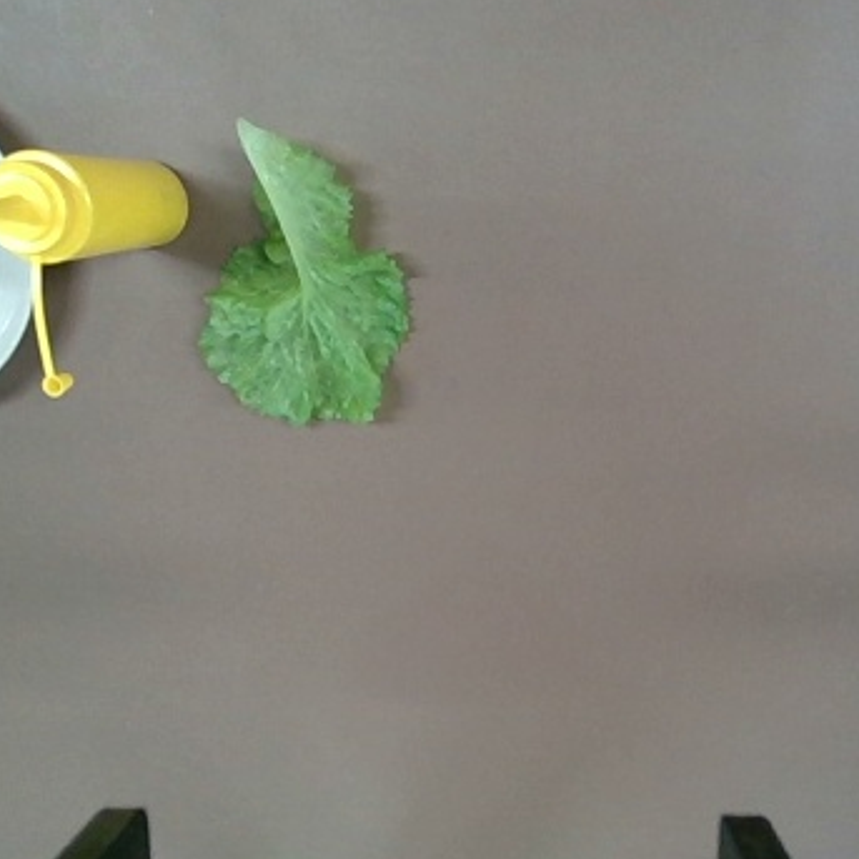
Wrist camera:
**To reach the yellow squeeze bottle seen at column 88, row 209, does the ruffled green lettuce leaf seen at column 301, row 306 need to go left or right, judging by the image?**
left

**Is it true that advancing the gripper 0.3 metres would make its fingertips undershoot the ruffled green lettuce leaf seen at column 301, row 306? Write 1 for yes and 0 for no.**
1

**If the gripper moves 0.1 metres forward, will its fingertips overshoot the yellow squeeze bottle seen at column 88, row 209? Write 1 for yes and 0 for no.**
0

